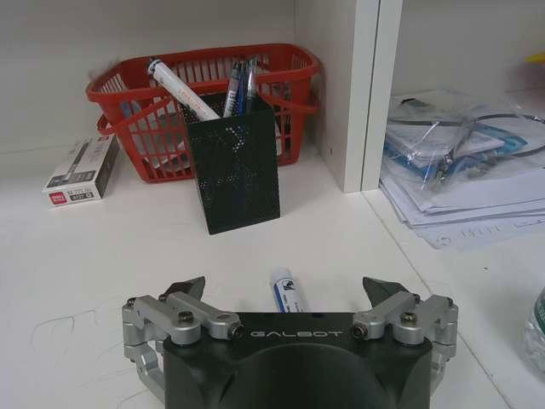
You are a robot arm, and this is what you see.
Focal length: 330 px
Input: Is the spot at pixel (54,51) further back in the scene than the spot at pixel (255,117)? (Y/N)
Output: Y.
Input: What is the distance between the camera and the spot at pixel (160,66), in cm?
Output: 29.1 centimetres.
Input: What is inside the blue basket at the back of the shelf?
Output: The basket is red, not blue.
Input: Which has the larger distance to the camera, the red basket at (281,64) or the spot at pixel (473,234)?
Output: The red basket at (281,64).
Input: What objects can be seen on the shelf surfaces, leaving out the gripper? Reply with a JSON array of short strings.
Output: ["basket", "pen holder", "pens", "small box", "marker or tube", "papers", "clear plastic bag", "clear plastic bottle"]
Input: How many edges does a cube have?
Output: A cube has 12 edges.
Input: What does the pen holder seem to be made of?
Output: It seems to be made of dark metal mesh.
